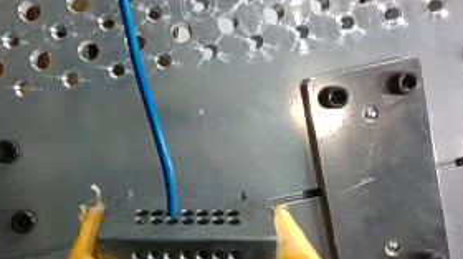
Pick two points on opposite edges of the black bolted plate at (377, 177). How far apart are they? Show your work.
Physical size ≈ 5.1 cm
Edge pixels: (319, 187), (435, 169)
Size in the image = sqrt((435 - 319)^2 + (187 - 169)^2) = 117 px
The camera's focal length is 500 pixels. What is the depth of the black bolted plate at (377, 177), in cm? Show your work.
Depth = focal length * physical size / size in the image = 500 * 5.1 / 117 = 21.8 cm
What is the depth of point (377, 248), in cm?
22.2
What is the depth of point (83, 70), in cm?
21.0
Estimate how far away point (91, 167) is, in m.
0.21
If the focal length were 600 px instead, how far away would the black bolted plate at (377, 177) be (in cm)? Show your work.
Depth = focal length * physical size / size in the image = 600 * 5.1 / 117 = 26.2 cm
